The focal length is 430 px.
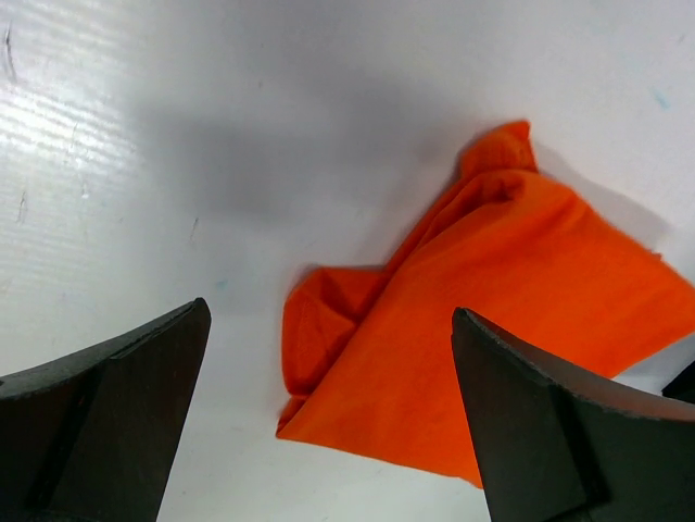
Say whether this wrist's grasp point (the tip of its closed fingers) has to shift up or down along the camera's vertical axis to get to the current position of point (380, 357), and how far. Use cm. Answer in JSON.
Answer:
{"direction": "down", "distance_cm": 3.7}

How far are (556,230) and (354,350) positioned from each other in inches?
5.00

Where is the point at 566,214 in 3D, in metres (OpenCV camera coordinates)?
(0.113, -0.025, 0.216)

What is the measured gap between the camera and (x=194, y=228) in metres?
0.19

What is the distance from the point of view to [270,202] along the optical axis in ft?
0.64

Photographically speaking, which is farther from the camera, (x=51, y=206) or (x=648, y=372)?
(x=648, y=372)

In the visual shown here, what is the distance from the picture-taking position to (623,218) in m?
0.27

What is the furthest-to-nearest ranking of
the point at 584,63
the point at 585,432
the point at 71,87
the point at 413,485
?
the point at 413,485 → the point at 584,63 → the point at 71,87 → the point at 585,432

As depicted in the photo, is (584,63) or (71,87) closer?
(71,87)

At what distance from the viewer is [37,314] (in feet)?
0.63

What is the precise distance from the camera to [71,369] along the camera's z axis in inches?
3.37

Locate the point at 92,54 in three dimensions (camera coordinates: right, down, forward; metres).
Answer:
(-0.086, -0.071, 0.143)

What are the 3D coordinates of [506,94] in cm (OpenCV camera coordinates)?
(7.4, -7.8, 19.5)

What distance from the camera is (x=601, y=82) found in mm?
206

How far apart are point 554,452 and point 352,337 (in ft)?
0.56

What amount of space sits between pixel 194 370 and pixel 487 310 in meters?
0.17

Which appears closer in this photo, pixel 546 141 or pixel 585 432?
pixel 585 432

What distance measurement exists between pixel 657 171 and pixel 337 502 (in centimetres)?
35.9

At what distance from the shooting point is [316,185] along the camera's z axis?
0.639ft

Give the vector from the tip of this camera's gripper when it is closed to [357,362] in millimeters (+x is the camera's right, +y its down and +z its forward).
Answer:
(13, 40, 101)

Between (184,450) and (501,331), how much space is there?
0.797ft

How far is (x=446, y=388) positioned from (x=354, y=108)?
0.19 m

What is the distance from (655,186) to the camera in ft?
0.85

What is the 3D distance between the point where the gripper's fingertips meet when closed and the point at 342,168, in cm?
7.6

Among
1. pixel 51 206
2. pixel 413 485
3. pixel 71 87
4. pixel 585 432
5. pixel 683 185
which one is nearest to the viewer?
pixel 585 432

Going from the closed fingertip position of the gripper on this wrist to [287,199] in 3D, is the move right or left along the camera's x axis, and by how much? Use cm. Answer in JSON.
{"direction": "left", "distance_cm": 2.1}

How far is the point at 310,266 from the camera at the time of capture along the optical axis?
221 millimetres
